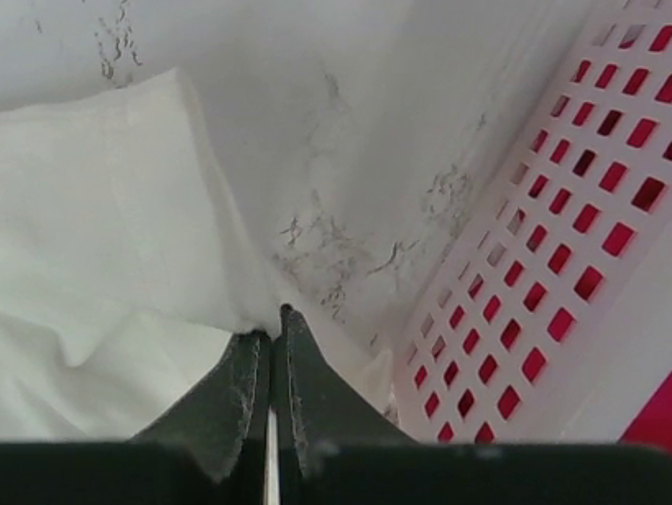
farther target (point (48, 331), point (465, 502)): point (48, 331)
the white t-shirt near (9, 216) depth value: 0.16 meters
point (501, 53) distance to camera: 0.19 meters
camera range to point (17, 347): 0.18 meters
